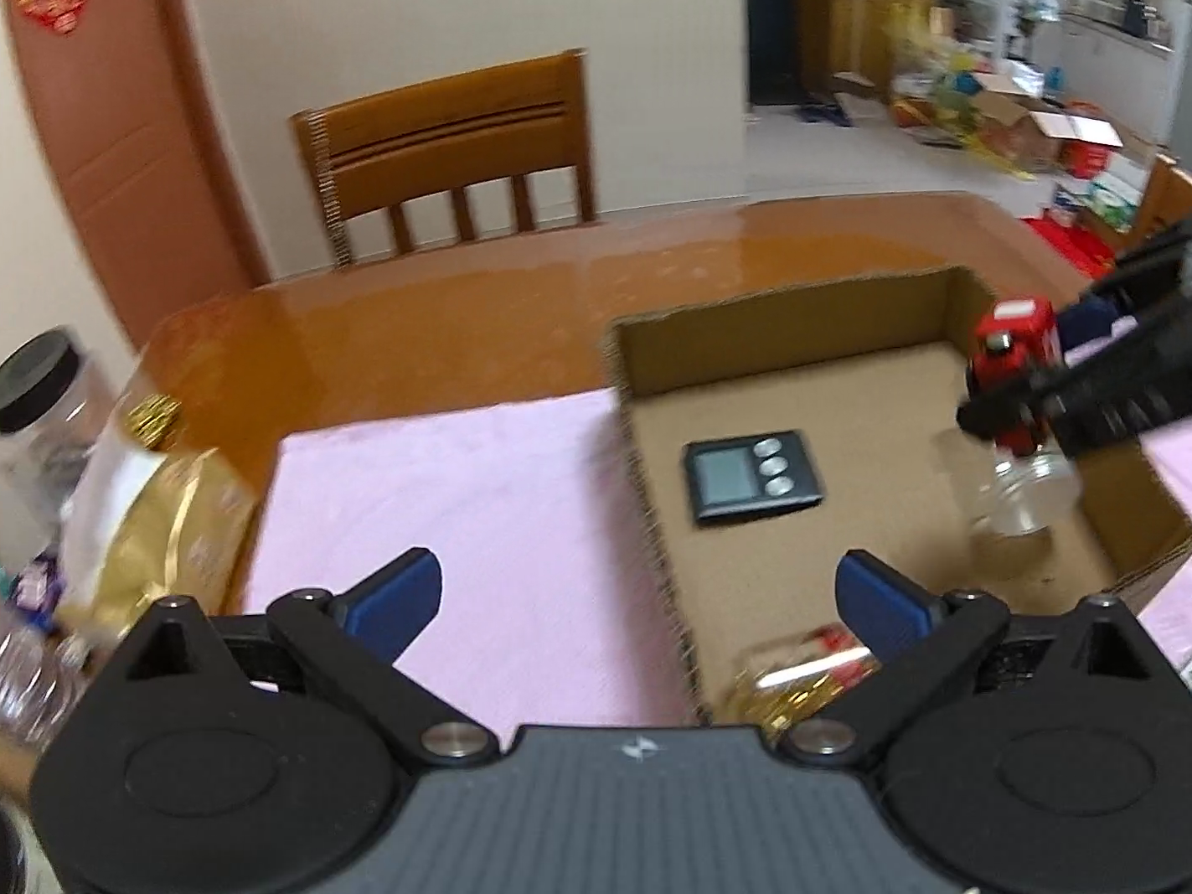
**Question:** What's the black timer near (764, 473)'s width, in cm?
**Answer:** Something like 6.8 cm.

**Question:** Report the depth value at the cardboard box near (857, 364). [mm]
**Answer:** That's 401 mm.

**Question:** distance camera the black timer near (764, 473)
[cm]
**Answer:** Maybe 32.5 cm.

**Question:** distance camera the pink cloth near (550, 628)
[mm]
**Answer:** About 290 mm from the camera.

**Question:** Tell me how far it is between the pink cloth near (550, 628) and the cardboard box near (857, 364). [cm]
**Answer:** approx 25.9 cm

